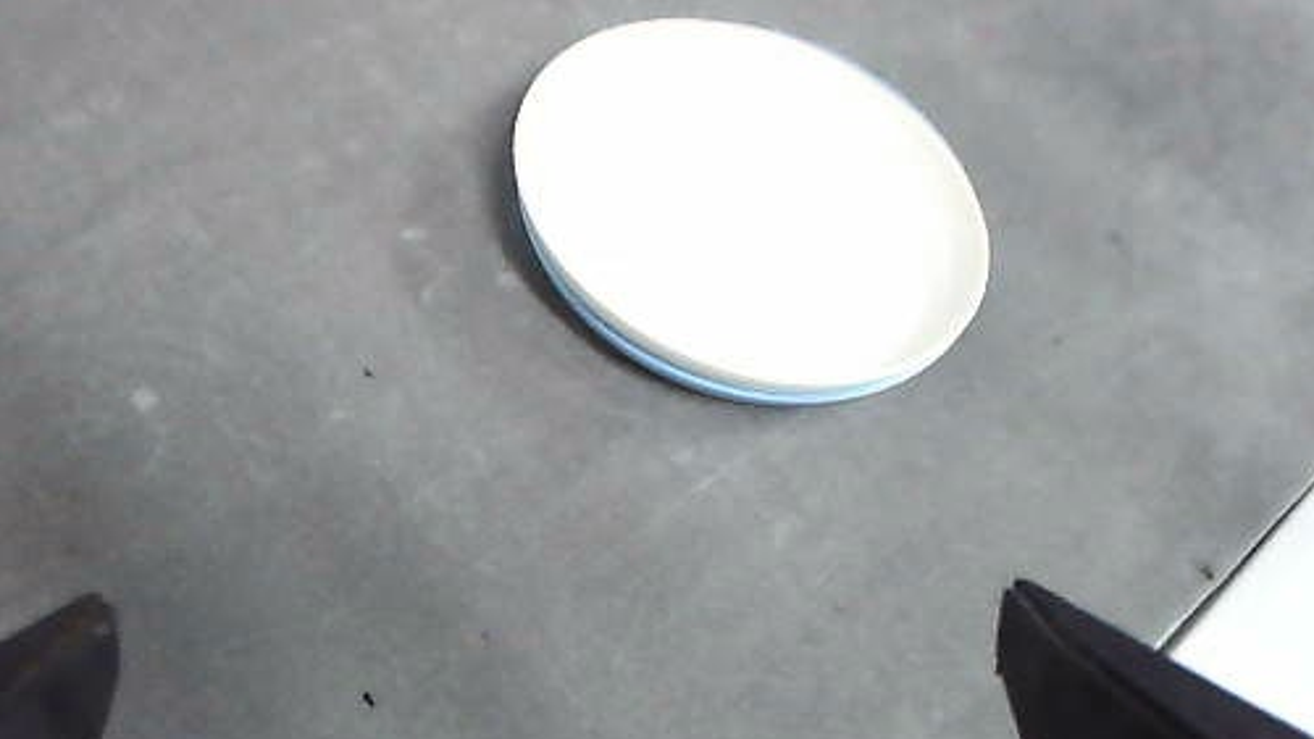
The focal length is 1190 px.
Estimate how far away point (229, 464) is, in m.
0.421
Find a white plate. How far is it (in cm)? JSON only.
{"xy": [747, 206], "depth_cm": 51.8}
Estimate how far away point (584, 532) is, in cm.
42.8
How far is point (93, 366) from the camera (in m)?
0.433
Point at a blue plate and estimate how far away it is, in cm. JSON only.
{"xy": [611, 337], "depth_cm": 46.0}
